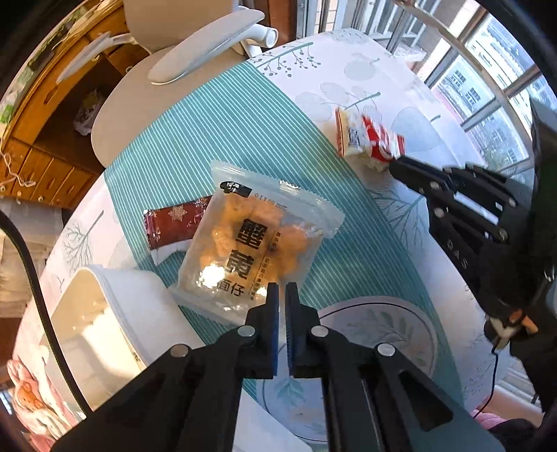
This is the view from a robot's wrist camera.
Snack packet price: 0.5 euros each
What is the distance between the white bin at pixel <104, 313> and the point at <315, 164>, measured point to point?
Roughly 0.294 meters.
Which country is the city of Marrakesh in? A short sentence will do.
Marrakesh is in Morocco.
Along the viewing direction, how far away is the teal-striped tabletop at pixel <209, 139>?
Roughly 0.193 meters from the viewpoint.
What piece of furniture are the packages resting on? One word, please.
Table
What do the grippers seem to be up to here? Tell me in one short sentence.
They seem to be picking up packaged items and sorting them into a container.
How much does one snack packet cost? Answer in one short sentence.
One snack packet costs 0.5 euros.
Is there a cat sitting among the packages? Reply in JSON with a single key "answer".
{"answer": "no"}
Distance between the point at <376, 116> and the teal-striped tabletop at pixel <209, 139> please
0.179 meters
The point at <363, 350> and the point at <315, 164>: which one is nearer to the camera?
The point at <363, 350>, I think.
